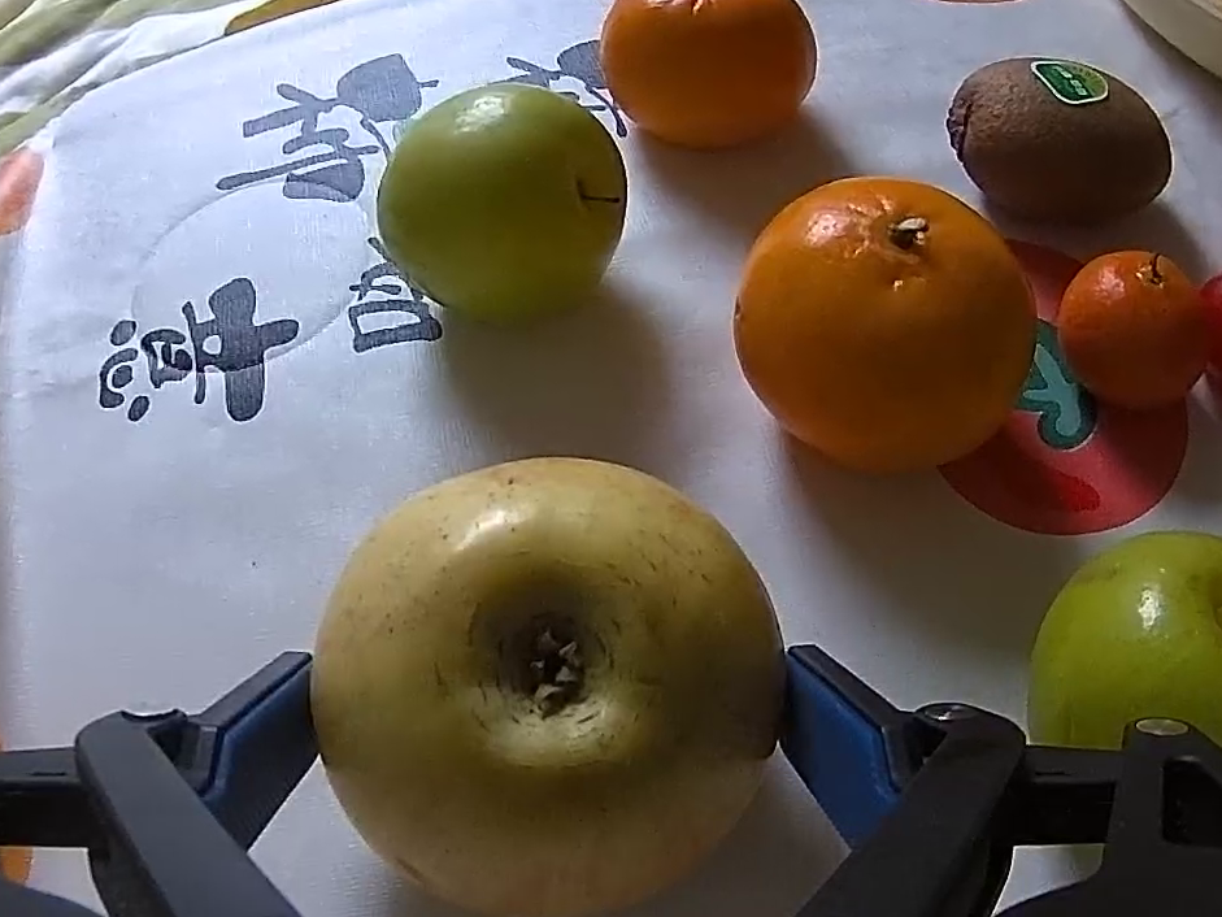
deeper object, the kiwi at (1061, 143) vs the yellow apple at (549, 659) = kiwi
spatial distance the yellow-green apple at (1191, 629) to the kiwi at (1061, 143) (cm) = 13.4
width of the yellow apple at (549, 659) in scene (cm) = 6.3
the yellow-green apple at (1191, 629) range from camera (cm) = 11.8
